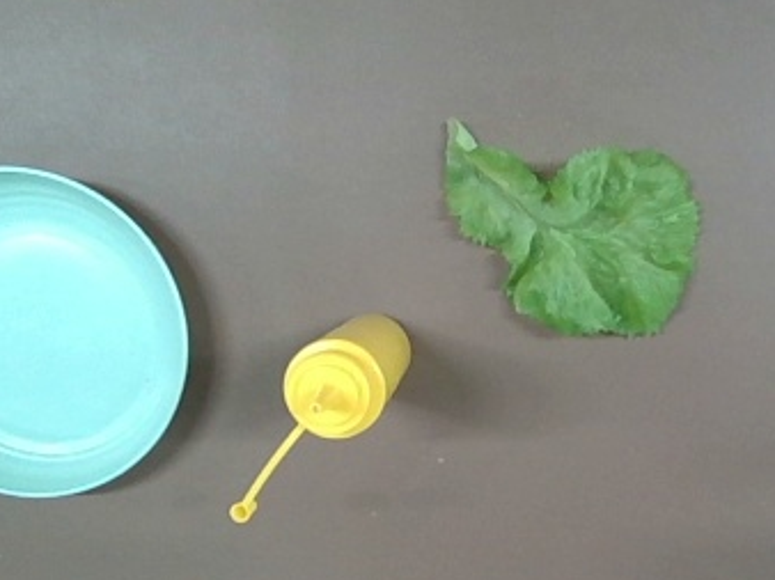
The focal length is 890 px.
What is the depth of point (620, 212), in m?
0.528
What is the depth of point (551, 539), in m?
0.576
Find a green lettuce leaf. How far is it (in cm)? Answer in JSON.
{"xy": [576, 239], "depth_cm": 53.0}
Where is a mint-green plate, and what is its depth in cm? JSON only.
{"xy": [21, 328], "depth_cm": 54.4}
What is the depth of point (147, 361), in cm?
54.5
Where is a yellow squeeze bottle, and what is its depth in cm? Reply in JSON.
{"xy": [351, 377], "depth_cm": 40.1}
